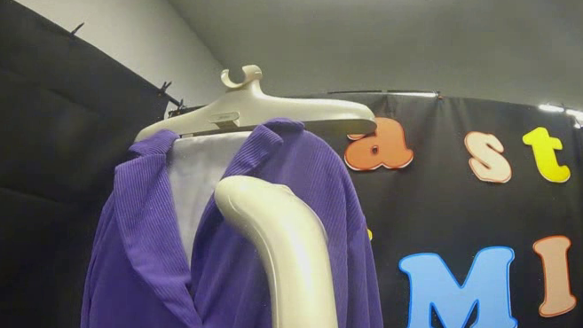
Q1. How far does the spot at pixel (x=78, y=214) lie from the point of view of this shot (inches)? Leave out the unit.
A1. 28.7

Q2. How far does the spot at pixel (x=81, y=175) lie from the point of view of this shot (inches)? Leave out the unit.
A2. 30.9

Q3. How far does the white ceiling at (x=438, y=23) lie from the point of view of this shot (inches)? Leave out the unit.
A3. 77.7

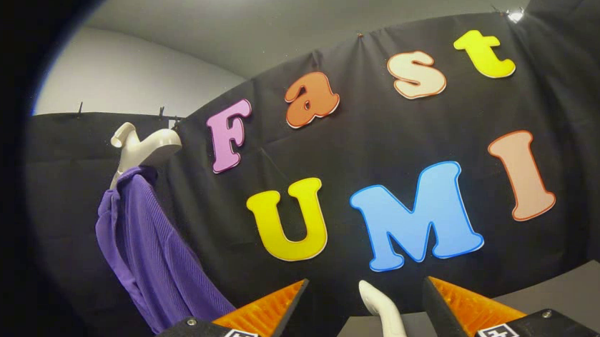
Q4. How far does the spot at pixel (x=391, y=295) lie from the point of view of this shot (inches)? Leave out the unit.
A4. 22.8

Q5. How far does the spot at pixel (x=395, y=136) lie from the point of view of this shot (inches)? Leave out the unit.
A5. 26.5

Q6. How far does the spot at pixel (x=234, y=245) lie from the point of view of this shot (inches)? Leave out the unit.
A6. 35.6

